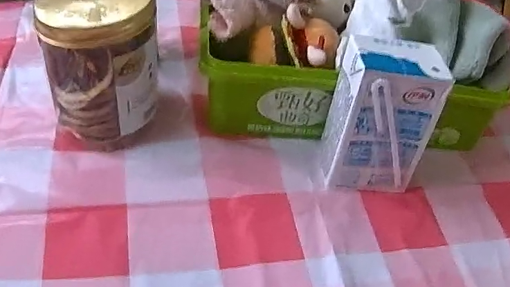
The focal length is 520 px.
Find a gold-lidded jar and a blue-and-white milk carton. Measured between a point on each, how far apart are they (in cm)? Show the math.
Gold-lidded jar: at (100, 70), depth ≈ 32.6 cm
Blue-and-white milk carton: at (387, 118), depth ≈ 30.8 cm
Offset across the image ≈ 18.5 cm
Depth offset = 32.6 - 30.8 = 1.8 cm
Straight-line distance = √(offset across the image² + depth offset²) = √(18.5² + 1.8²) = 18.6 cm
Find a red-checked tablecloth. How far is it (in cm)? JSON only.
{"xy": [194, 250], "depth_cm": 32.2}
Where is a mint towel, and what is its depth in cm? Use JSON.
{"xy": [470, 35], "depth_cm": 33.3}
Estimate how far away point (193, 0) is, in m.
0.53
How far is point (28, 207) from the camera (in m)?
0.34
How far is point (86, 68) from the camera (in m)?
0.33
